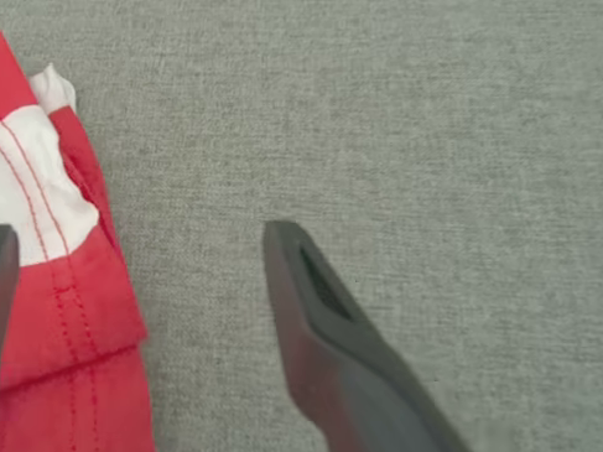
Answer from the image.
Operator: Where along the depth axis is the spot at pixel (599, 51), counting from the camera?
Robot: It's roughly 8.4 inches from the lens.
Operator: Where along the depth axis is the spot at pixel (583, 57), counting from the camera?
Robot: It's roughly 8.3 inches from the lens.
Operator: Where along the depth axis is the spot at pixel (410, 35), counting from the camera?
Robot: It's roughly 8.3 inches from the lens.
